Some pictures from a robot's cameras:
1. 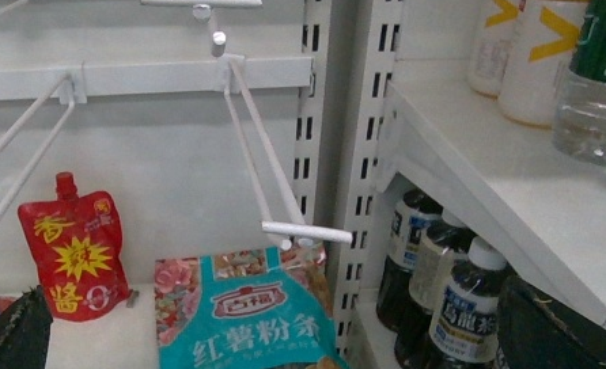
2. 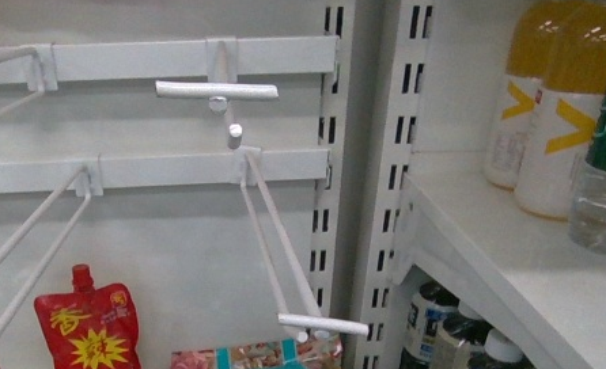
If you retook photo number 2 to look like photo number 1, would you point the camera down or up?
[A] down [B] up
A
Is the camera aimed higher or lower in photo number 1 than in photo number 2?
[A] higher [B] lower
B
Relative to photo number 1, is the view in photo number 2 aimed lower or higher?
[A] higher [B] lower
A
